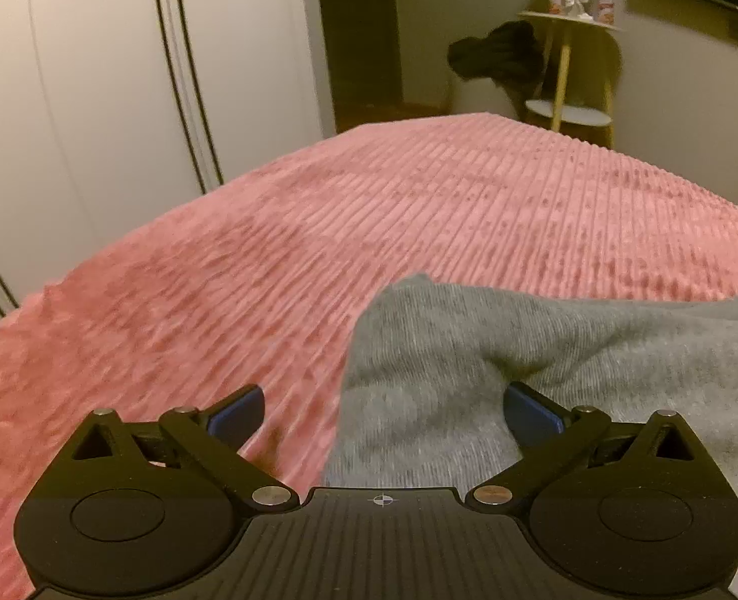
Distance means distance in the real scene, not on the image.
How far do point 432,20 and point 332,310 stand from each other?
2546 mm

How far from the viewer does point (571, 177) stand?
1.086 ft

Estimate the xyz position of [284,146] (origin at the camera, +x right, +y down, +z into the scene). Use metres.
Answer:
(-0.318, -0.569, 1.298)

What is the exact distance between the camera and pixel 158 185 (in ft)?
3.402

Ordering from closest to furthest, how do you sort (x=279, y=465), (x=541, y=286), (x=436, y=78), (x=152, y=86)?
(x=279, y=465) → (x=541, y=286) → (x=152, y=86) → (x=436, y=78)

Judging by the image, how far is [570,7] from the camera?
3.404 ft

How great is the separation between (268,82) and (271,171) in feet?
3.112

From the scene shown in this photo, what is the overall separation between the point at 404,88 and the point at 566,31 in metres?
1.540

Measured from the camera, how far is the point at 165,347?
223mm

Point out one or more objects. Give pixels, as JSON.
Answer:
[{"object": "sweatpants", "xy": [531, 366]}]

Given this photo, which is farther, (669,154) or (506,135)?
(669,154)

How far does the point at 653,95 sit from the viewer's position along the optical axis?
4.084 feet

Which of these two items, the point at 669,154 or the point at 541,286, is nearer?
the point at 541,286

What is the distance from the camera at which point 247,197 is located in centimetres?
37.7

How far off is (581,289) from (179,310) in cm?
27.8

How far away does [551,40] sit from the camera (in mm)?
1302

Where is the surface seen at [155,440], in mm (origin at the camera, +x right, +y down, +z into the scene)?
(-56, 36, 81)

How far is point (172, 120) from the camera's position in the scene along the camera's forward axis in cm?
97.0
